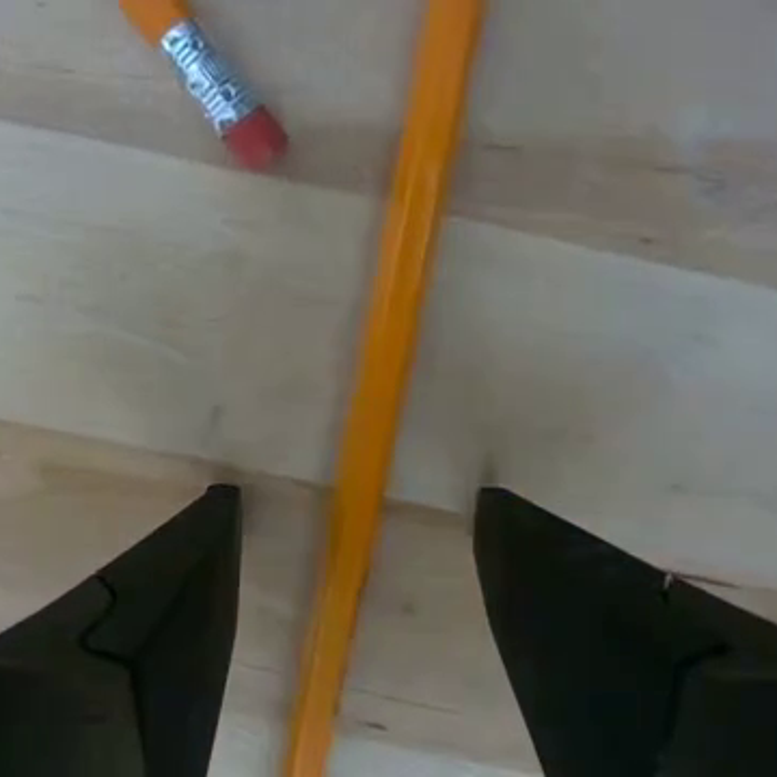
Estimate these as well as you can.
Gripper needs to face the orange pencil located at x=447, y=44. What's the shift across and up/down? No need to be exact.
=> right 1 centimeter, then up 7 centimeters
How far ahead of your fingertips is the orange pencil located at x=447, y=44, counting only the way the gripper faces? No need to be exact.
=> 1 centimeter
